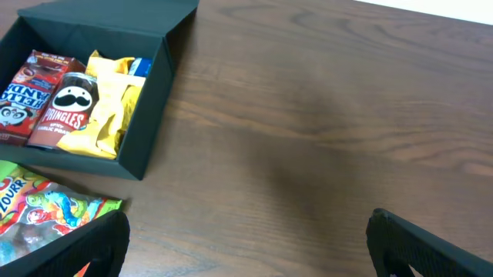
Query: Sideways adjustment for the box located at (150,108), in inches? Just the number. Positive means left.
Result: +5.0
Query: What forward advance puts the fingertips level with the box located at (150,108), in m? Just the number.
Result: 0.245
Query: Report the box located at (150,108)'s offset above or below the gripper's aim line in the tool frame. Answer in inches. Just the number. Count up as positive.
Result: -1.2
